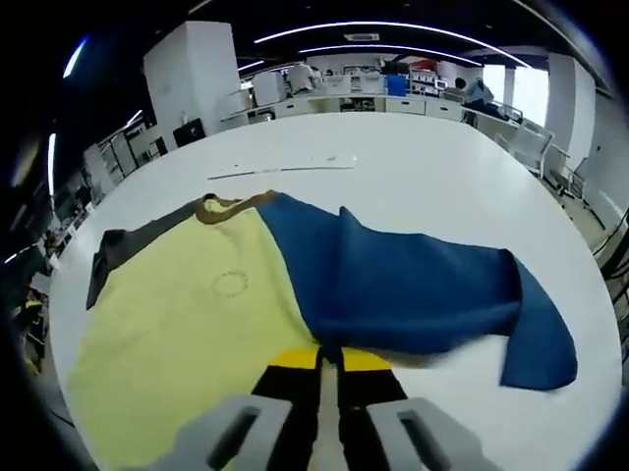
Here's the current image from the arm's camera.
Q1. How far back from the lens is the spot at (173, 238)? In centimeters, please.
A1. The depth is 22.3 cm.

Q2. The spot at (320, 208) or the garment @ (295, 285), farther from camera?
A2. The farther one is the spot at (320, 208).

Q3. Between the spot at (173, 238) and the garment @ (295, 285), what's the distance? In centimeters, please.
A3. Just about 19.9 cm.

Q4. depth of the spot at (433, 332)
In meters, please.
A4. The camera is 0.108 m from the spot at (433, 332).

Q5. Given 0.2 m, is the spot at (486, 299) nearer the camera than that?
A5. yes

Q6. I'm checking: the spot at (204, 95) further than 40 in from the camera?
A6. yes

